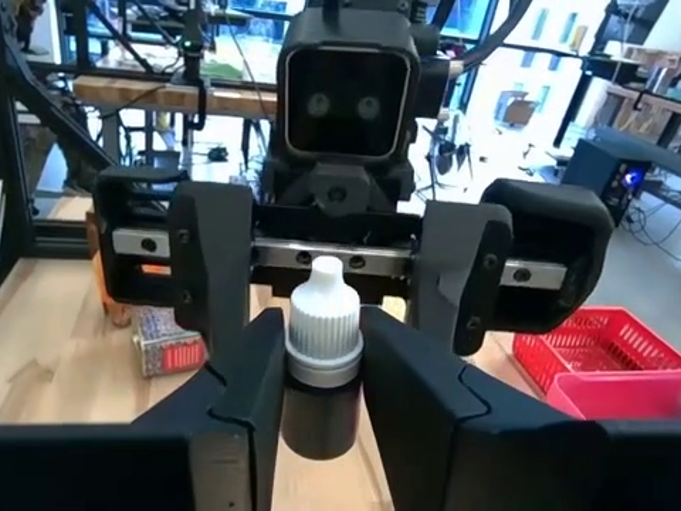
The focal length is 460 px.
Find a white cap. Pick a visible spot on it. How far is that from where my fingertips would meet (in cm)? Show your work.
Where the fingertips would meet: pixel (332, 332), depth: about 10.9 cm
White cap: pixel (325, 335), depth: about 9.3 cm
Forward = object depth - fingertip depth = 9.3 - 10.9 = -1.6 cm
Right of the fingertips: about -0.3 cm
Down from the fingertips: about -0.2 cm
Straight-line distance = sqrt(forward^2 + right^2 + down^2) = sqrt((-1.6)^2 + (-0.3)^2 + (-0.2)^2) = 1.6 cm
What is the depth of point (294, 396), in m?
0.099
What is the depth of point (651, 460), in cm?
3.6
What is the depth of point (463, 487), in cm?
5.8
